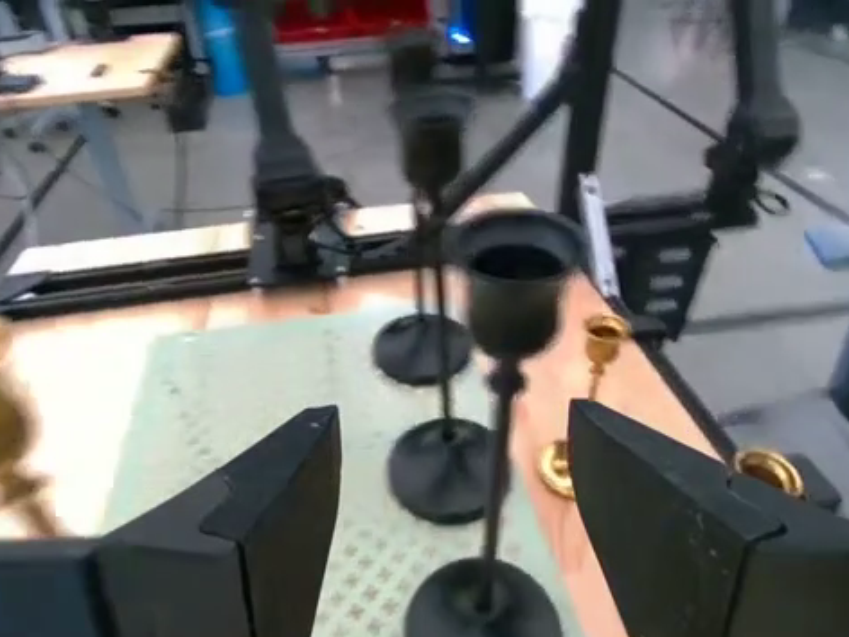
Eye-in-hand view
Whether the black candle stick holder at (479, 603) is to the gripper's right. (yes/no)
Yes
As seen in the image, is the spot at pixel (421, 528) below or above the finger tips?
In the image, the spot at pixel (421, 528) is below the finger tips.
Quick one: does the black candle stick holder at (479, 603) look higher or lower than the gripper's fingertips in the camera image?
In the camera image, the black candle stick holder at (479, 603) appears lower than the gripper's fingertips.
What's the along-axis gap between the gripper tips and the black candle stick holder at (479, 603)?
3.7 in from the fingertips.
